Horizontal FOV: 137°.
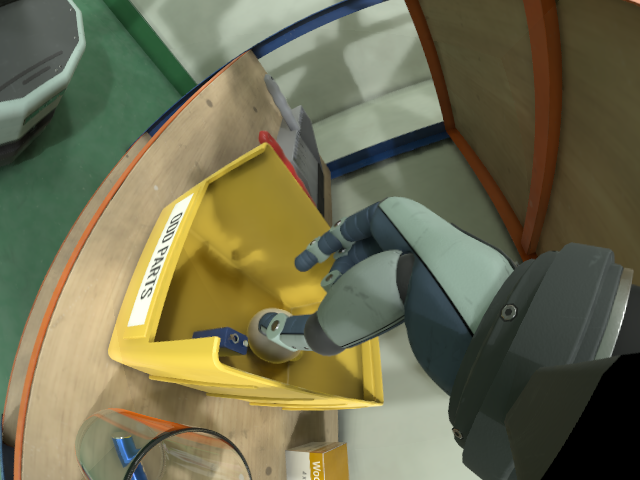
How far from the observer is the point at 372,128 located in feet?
2.96

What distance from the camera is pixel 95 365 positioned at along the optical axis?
0.12 metres

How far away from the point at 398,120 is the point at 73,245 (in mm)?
1028

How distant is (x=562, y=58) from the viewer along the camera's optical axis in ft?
0.46

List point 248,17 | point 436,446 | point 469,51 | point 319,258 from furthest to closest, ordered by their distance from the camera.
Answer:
point 248,17
point 469,51
point 436,446
point 319,258

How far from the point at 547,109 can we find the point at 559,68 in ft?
0.17

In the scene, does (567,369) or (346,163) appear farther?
(346,163)

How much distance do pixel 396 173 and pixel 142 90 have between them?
39.22 inches

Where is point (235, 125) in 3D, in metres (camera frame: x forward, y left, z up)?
(0.380, 0.133, 0.180)

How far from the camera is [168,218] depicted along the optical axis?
0.18 metres

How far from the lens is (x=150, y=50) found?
0.79 metres

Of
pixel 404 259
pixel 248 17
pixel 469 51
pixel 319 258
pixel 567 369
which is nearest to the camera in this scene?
pixel 567 369

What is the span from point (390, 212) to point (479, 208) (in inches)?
20.86

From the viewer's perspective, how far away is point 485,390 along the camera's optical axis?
0.126 feet

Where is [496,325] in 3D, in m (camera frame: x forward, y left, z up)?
(0.043, -0.034, -0.017)

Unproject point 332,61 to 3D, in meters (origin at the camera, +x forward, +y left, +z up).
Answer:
(0.921, -0.051, 0.724)

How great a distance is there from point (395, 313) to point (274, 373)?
26.4 cm

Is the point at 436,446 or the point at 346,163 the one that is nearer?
the point at 436,446

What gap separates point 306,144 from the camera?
66.5 cm

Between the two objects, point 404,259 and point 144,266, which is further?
point 144,266

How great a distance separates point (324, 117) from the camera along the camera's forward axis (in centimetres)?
112.7

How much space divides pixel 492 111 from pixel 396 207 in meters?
0.46

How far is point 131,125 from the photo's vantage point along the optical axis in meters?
0.72
